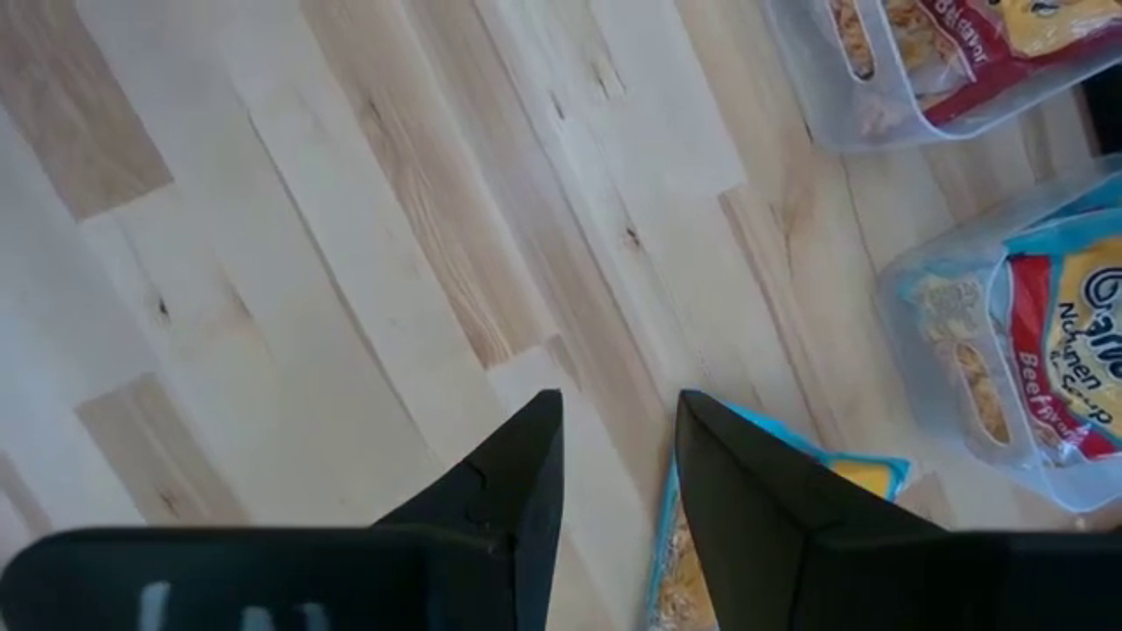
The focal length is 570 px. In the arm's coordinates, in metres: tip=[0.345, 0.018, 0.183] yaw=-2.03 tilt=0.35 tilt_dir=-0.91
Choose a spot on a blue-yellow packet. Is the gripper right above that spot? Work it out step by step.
Blue-yellow packet: pixel (686, 582)
Where the gripper would land: (531, 340)
Gap right in the image ≈ 0.083 m
Gap up in the image ≈ -0.132 m
Image right, in the arm's axes = (cos(yaw), sin(yaw)) = (cos(-2.03), sin(-2.03)) = (-0.443, -0.896)
Image up, in the arm's axes = (-sin(yaw), cos(yaw)) = (0.896, -0.443)
Move = gap right * image right + gap up * image up = 0.083 * (-0.443, -0.896) + (-0.132) * (0.896, -0.443) = (-0.155, -0.016) m
New position = tip + move = (0.345, 0.018) + (-0.155, -0.016) = (0.190, 0.002) m
Distance to move = sqrt((-0.155)^2 + (-0.016)^2) = 0.156 m
Lined up (within 0.02 m)? 0.156 >= 0.02, so no
